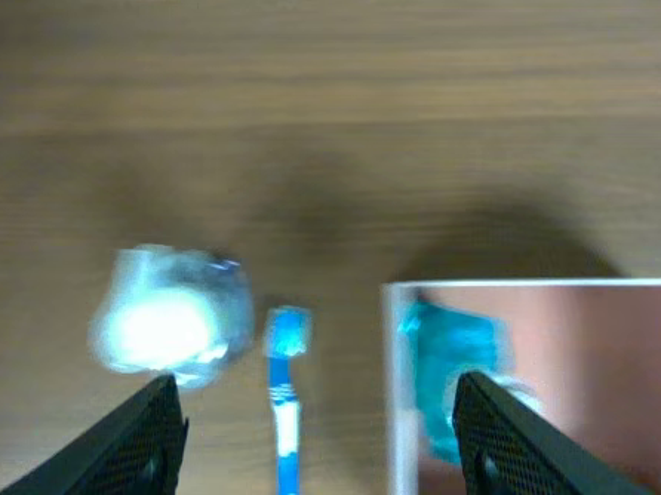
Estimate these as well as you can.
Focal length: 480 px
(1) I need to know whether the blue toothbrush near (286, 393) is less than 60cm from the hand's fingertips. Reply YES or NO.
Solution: YES
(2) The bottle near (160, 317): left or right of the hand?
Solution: left
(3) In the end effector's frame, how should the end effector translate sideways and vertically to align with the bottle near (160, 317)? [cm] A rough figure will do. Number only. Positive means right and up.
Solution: -8, -7
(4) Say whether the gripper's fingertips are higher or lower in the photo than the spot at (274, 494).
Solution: higher
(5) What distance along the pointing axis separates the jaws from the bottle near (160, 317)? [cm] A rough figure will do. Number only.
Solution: 13
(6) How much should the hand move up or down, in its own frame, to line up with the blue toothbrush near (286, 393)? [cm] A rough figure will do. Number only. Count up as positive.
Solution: -20
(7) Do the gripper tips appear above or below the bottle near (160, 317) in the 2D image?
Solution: below
